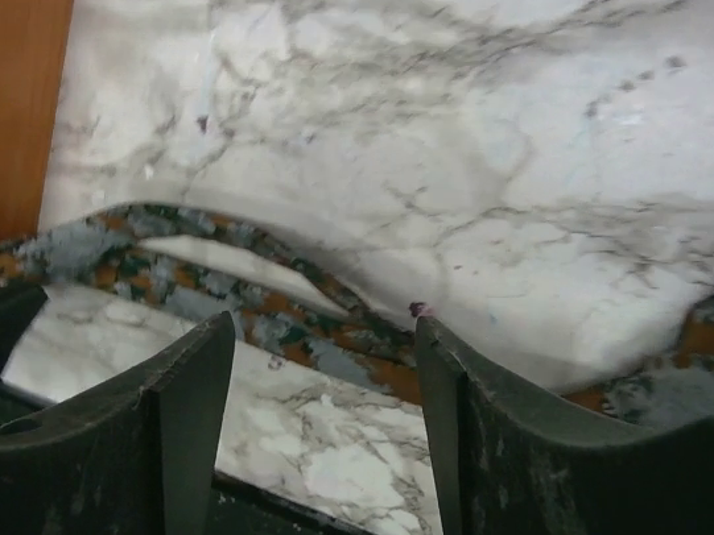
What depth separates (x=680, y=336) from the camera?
0.758 feet

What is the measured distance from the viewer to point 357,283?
27.3 cm

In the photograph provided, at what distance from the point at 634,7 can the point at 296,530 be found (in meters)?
0.326

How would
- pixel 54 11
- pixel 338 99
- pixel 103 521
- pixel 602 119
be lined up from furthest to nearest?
pixel 54 11
pixel 338 99
pixel 602 119
pixel 103 521

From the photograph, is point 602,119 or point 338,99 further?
point 338,99

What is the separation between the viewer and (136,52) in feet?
0.922

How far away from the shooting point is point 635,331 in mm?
239

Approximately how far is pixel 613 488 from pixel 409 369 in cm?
21.6

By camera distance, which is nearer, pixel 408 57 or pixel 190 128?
pixel 408 57

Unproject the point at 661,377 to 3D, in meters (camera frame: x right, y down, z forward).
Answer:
(0.126, 0.046, 0.217)

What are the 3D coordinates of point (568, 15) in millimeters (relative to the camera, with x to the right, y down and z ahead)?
(90, -108, 219)

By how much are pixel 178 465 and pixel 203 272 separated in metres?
0.203

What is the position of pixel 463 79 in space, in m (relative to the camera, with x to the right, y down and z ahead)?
(0.049, -0.086, 0.236)

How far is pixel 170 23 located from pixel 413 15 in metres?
0.132

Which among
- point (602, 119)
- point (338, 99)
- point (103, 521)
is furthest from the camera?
point (338, 99)

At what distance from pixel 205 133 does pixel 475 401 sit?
0.239m

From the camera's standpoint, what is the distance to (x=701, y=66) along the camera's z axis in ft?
0.689

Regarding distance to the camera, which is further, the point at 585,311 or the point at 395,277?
the point at 395,277

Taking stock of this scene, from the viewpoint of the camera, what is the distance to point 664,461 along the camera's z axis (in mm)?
40

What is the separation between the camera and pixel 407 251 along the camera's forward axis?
26.1cm

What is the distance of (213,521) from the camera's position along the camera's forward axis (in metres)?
0.335

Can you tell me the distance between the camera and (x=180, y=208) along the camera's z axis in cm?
28.2

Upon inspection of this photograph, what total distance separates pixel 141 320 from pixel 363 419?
150mm
